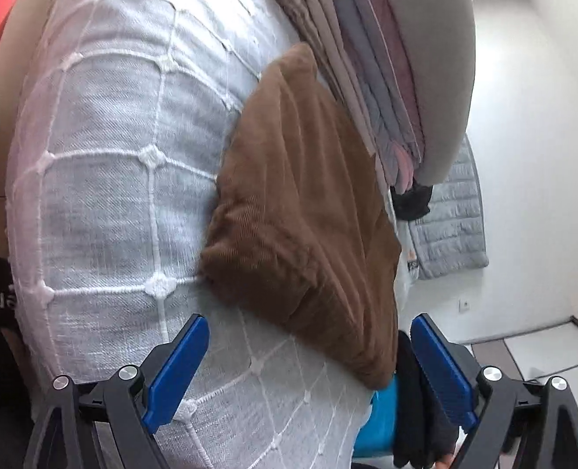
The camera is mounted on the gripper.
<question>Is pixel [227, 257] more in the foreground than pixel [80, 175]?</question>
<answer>No</answer>
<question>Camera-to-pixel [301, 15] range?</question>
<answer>18.4 inches</answer>
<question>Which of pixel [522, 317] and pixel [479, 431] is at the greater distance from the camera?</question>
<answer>Pixel [522, 317]</answer>
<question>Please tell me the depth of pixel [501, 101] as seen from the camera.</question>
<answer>63.7 inches</answer>
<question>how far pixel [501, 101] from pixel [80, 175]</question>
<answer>107.6 inches</answer>
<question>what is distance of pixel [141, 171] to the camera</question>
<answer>5.9 inches</answer>
